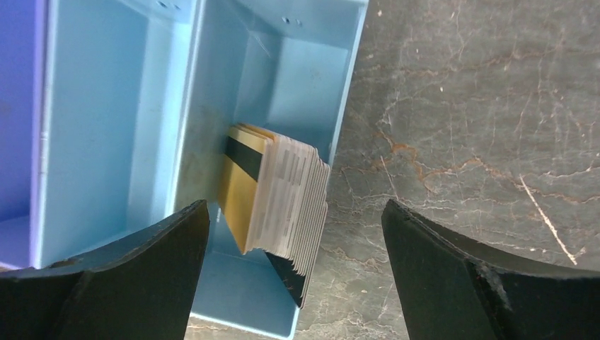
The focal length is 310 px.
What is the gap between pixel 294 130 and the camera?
21.1 cm

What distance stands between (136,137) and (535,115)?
27.2 cm

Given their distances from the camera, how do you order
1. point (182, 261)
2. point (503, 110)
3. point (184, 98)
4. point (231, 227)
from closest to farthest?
point (182, 261) → point (184, 98) → point (231, 227) → point (503, 110)

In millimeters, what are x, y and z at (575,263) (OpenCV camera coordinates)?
(182, 61, 199)

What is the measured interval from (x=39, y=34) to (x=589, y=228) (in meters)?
0.336

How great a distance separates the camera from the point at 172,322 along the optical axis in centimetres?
10.5

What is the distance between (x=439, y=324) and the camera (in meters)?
0.090

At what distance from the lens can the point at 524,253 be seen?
0.666 feet

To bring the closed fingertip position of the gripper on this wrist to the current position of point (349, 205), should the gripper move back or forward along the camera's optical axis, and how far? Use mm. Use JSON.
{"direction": "forward", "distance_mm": 65}

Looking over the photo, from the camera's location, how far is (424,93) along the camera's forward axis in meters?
0.199

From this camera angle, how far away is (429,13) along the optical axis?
0.632 feet

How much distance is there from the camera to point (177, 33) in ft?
0.695

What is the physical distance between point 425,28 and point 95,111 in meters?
0.212

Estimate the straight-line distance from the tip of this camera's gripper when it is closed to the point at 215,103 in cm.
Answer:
7.6

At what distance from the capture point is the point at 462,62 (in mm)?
193

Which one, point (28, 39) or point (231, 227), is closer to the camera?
point (231, 227)

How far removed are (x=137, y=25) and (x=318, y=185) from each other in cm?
16.7

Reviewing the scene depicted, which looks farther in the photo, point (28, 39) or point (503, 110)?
point (28, 39)

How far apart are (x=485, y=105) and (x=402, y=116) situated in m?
0.052

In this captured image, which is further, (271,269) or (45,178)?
(271,269)

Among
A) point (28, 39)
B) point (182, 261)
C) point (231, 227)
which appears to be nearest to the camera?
point (182, 261)

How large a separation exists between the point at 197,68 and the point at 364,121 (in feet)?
0.367

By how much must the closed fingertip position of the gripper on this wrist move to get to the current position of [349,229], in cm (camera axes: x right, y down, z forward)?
(3.8, 2.5, 6.7)

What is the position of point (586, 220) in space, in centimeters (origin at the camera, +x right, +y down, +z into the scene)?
(18.5, 3.2, 19.5)

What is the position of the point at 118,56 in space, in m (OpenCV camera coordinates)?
(-0.115, -0.073, 0.194)

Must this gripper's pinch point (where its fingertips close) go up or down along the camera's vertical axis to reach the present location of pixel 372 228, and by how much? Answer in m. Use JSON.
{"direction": "down", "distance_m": 0.023}

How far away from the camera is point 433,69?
19.6 centimetres
